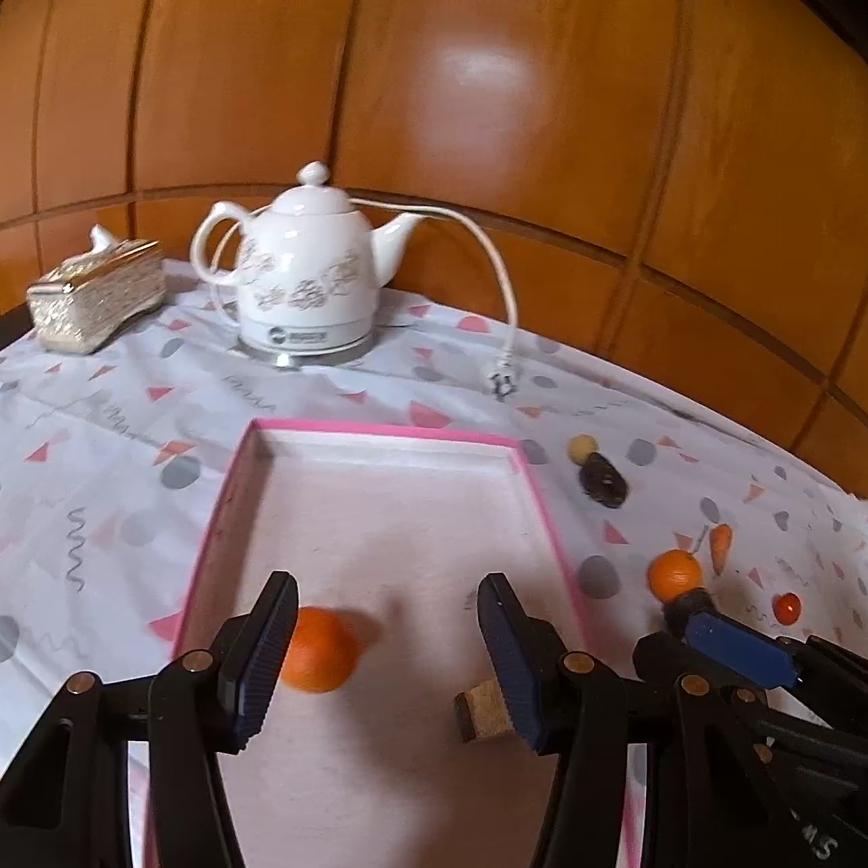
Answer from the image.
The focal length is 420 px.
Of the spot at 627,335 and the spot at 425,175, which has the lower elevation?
the spot at 627,335
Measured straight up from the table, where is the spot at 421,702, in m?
0.000 m
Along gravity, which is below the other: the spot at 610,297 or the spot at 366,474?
the spot at 366,474
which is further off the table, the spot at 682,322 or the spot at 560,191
the spot at 560,191
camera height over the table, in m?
0.194 m
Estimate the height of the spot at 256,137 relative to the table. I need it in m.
0.234 m
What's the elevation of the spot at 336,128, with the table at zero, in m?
0.243 m
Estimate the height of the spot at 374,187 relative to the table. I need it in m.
0.164 m
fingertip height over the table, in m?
0.081 m
